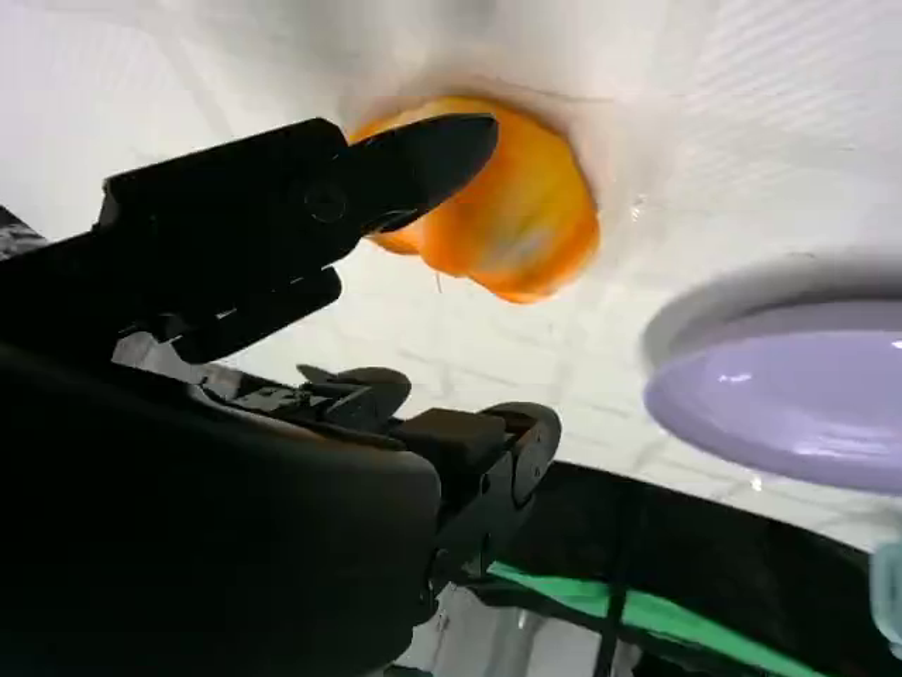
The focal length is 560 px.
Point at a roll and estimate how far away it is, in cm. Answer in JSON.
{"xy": [522, 212], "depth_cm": 17.9}
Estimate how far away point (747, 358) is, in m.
0.268
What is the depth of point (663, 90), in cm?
15.8
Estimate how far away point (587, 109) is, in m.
0.171
